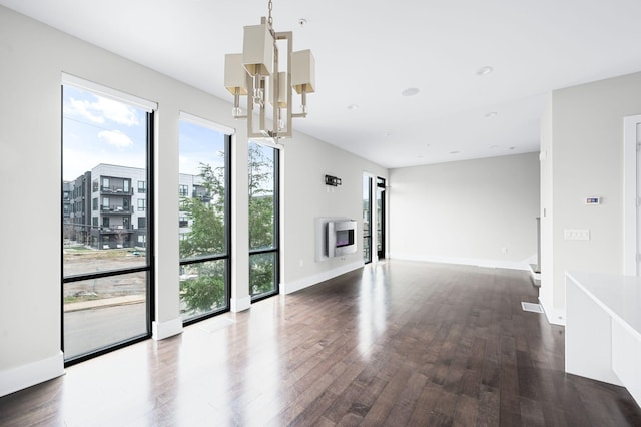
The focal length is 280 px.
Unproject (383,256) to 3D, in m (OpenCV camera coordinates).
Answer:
(1.89, 1.28, 8.51)

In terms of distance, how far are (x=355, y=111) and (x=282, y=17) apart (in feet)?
6.89

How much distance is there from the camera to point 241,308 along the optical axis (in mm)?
3828

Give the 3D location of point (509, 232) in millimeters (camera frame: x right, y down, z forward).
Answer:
(4594, 451, 6867)

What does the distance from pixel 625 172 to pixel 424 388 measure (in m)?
3.16

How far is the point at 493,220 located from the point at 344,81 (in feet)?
19.3

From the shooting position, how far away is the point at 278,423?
5.69 feet

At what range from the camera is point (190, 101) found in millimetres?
3262

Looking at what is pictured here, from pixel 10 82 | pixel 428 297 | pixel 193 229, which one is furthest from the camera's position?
pixel 428 297

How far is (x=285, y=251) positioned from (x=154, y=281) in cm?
210

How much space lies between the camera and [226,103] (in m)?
3.69

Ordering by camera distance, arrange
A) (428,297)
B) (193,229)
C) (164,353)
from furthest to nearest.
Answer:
(428,297), (193,229), (164,353)

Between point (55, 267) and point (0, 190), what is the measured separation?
665mm

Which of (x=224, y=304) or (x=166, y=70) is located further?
(x=224, y=304)

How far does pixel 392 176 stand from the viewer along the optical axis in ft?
28.3

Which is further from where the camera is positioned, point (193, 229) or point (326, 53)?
point (193, 229)

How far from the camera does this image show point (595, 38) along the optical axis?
2371mm

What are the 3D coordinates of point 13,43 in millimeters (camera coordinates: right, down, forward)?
(-2239, -1238, 2059)

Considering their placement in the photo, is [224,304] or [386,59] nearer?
[386,59]

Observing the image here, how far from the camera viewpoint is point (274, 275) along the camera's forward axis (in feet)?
15.4

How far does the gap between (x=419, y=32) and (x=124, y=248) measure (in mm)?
3326

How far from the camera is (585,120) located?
321 cm

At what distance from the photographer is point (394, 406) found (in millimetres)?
1899
